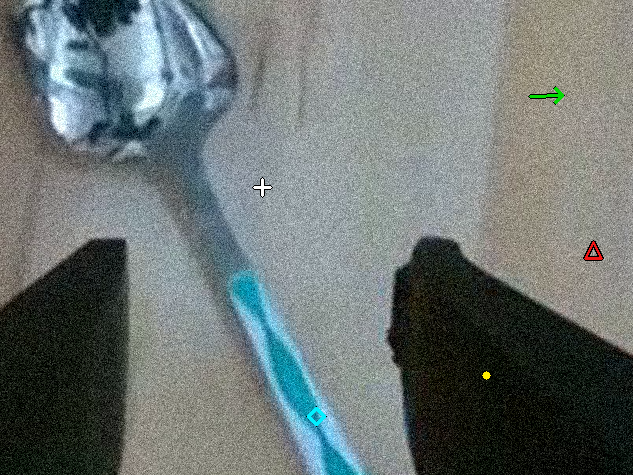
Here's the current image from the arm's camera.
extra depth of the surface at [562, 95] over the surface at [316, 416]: 33 mm.
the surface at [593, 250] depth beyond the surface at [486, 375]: 158 mm.
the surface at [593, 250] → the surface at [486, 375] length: 165 mm.
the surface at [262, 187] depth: 218 mm.
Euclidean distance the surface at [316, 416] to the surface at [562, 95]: 94 mm.
